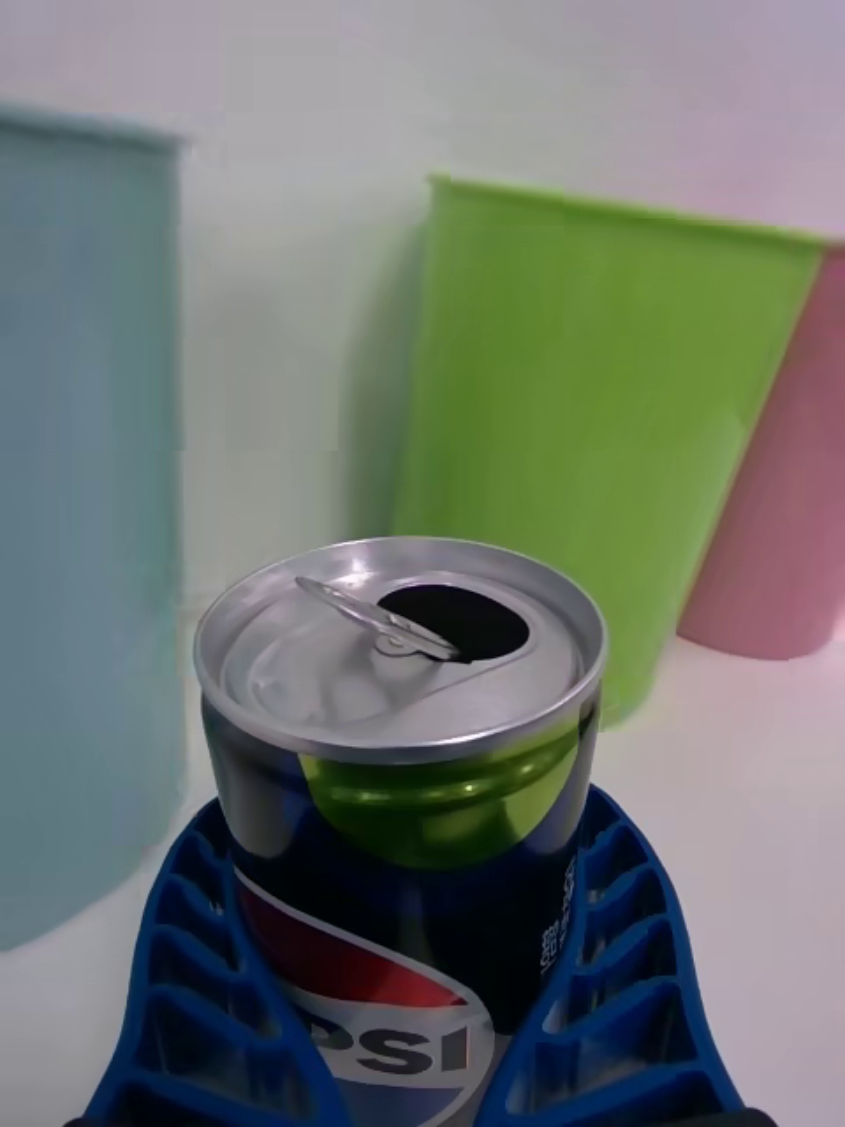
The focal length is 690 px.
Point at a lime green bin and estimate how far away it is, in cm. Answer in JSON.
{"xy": [602, 397], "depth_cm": 25.4}
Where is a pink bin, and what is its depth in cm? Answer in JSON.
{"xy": [775, 566], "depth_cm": 39.0}
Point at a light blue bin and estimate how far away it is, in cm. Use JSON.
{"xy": [92, 752], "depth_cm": 20.4}
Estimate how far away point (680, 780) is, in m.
0.325
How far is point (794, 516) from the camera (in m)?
0.375
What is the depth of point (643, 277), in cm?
23.3
